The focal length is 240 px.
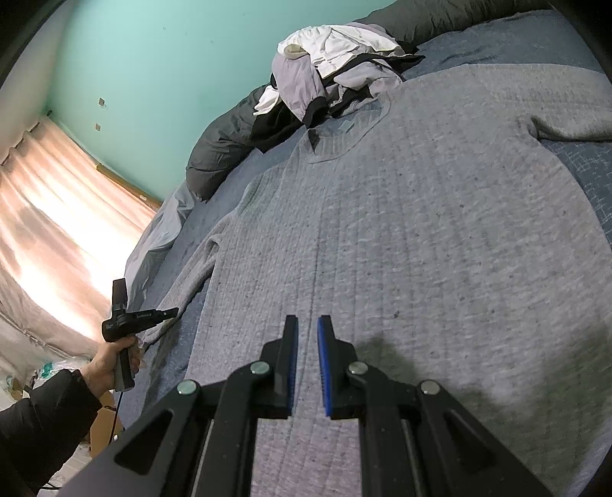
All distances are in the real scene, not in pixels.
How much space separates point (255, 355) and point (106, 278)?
1.763 m

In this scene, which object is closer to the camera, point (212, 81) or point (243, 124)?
point (243, 124)

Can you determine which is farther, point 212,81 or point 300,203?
point 212,81

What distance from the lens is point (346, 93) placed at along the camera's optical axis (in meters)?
0.414

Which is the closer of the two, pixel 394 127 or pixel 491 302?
pixel 491 302

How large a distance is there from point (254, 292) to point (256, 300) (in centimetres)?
1.5

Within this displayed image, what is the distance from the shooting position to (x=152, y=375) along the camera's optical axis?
1.316 ft

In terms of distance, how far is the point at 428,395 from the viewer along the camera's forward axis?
2.46 inches

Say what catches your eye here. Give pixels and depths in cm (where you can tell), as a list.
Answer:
- grey knit sweater (420, 229): 15.4 cm
- pale curtain (46, 237)

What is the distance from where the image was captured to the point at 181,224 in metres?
1.126

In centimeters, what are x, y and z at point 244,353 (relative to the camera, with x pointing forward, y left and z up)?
(21.7, 6.2, -9.1)

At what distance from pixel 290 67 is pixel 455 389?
2.365 feet

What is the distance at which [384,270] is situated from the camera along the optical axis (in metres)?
0.160

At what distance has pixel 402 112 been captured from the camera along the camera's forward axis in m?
0.236

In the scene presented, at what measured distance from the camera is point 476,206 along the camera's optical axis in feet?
0.416

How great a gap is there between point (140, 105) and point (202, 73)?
0.558 metres

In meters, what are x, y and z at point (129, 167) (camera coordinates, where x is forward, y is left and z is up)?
(1.456, 1.506, 0.806)

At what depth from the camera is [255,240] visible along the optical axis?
1.074ft
